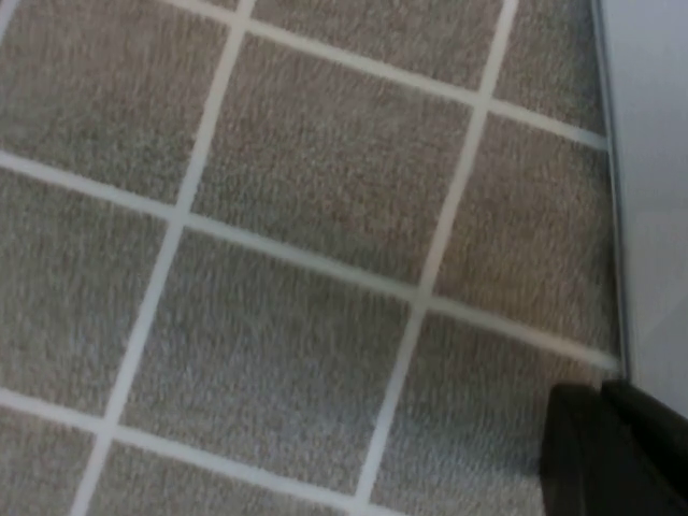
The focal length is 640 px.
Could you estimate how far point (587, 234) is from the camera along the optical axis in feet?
0.456

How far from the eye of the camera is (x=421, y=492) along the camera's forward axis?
13.2 cm

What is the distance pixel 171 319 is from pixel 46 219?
33 millimetres

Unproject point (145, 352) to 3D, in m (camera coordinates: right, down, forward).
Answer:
(-0.041, 0.019, 0.131)

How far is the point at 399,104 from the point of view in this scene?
0.460ft

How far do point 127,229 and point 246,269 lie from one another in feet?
0.085

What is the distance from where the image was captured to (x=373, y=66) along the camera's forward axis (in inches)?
5.54

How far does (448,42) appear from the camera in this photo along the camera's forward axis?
0.142 m

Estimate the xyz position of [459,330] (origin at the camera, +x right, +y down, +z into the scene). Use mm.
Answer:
(24, 15, 136)

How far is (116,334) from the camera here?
131 mm

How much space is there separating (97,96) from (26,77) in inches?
0.59

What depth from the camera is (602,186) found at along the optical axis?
0.140m

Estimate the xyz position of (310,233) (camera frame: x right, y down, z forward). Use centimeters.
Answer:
(-0.8, -0.6, 13.6)

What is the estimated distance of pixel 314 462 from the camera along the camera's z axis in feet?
0.431

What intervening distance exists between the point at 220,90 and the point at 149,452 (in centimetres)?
7.6

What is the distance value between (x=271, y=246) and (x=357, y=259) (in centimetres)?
1.8

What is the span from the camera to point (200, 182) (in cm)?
13.6

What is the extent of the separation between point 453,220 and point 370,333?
3.0 centimetres
